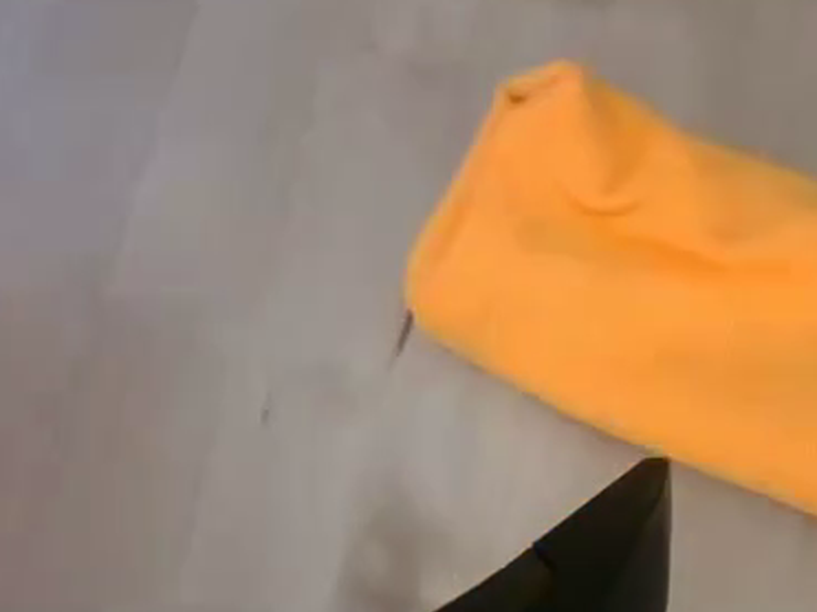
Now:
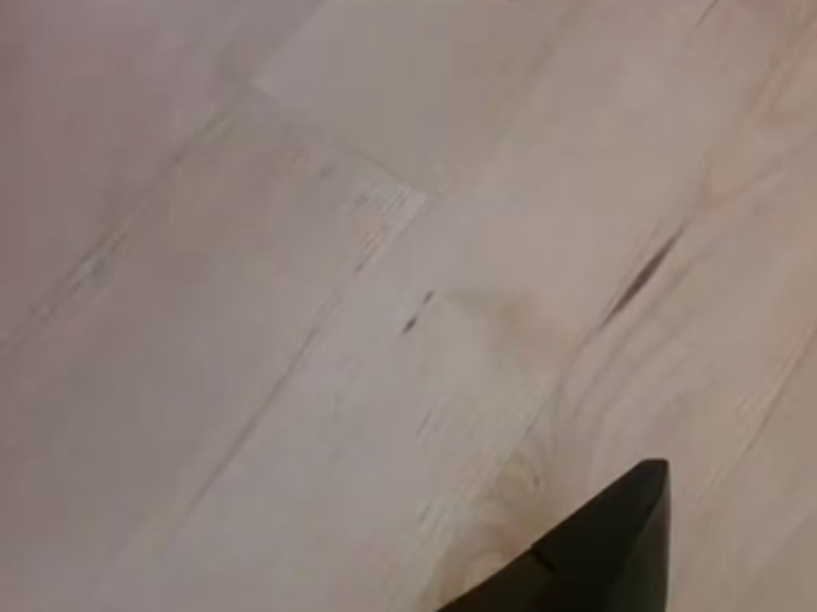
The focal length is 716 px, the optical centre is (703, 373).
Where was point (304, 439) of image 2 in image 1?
[225, 510]
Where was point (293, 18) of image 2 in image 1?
[113, 240]
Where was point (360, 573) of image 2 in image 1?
[291, 580]
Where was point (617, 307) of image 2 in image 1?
[397, 344]
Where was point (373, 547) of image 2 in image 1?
[293, 561]
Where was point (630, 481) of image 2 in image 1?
on the gripper
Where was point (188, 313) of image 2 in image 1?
[124, 460]
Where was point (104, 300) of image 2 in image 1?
[71, 471]
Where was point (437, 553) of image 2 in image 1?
[335, 550]
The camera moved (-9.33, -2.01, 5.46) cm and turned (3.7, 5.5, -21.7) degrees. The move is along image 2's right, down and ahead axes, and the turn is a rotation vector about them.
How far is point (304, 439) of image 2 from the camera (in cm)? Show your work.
In image 1: (225, 510)
Lens distortion: small
Without the rotation = (225, 510) rotated by (-3.7, -5.5, 21.7) degrees = (88, 353)
Shift in x = 88 − 304 = -216 px
Pixels from centre = 88 − 703 = -615 px
Depth = (focal length × move right − pixels from centre × move ahead) ÷ shift = (716 × (-9.33) − (-615) × 5.46) ÷ (-216) = (-6680.28 − (-3357.9)) ÷ (-216) = -3322.38 ÷ (-216) = 15.4 cm
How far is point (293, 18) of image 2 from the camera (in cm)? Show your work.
In image 1: (113, 240)
Lens distortion: too large to triangulate
Estimated depth ≈ 16.4 cm
